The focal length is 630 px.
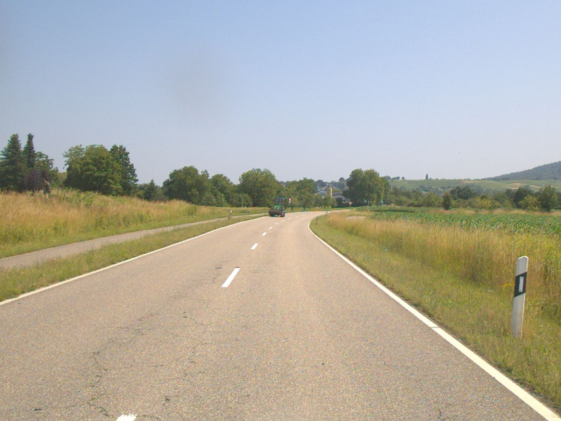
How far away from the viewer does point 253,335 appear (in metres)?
7.69

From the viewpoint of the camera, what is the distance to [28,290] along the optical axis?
1120cm

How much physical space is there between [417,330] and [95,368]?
4.04 metres

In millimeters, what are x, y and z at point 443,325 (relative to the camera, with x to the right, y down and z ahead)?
(2202, 1477, 8487)

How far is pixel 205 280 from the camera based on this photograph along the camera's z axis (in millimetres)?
13416

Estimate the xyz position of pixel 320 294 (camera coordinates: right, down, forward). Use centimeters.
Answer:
(74, 147, 1162)

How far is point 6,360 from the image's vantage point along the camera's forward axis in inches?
252

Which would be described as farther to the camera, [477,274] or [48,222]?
[48,222]

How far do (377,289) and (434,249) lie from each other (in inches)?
219

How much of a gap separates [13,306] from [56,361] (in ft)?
12.5

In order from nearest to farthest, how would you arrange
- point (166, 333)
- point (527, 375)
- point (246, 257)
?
point (527, 375) → point (166, 333) → point (246, 257)

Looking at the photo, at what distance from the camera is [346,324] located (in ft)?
27.7

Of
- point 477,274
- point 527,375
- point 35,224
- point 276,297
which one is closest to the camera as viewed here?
point 527,375

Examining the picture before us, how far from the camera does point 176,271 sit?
15.2m

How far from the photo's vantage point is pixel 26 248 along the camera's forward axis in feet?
75.3

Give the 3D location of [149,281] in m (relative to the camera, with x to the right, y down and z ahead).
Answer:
(-2.69, 1.39, 13.14)

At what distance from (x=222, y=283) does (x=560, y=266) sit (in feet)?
21.2

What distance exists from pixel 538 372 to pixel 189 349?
3571 mm

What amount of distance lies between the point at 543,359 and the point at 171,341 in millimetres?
3997

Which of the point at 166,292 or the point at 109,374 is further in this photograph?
the point at 166,292

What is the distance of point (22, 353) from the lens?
21.9 ft

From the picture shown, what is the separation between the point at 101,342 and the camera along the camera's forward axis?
718 centimetres

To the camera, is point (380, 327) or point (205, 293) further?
point (205, 293)
